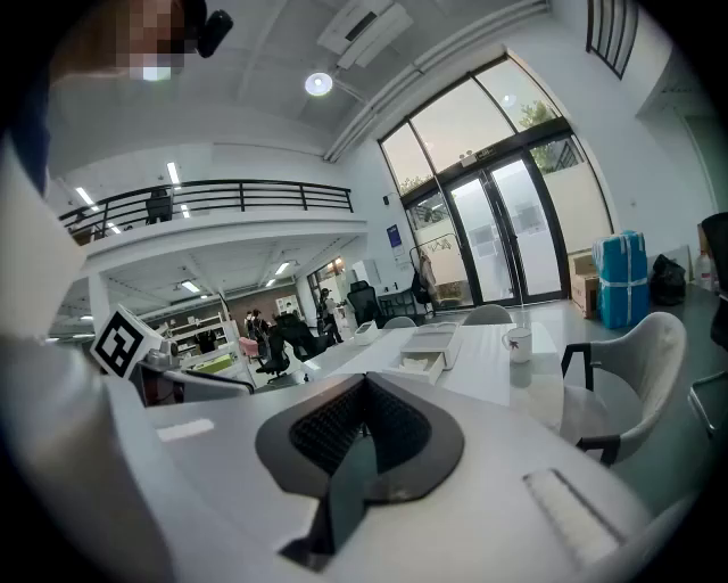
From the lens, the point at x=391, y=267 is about 3.84 m away.
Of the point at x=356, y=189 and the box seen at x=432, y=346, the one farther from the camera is the point at x=356, y=189.
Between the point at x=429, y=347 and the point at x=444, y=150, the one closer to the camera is the point at x=429, y=347.
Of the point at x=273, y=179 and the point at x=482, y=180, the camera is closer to the point at x=482, y=180.
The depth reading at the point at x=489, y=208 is 2.30 m.
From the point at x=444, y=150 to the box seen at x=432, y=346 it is 3.62 m.
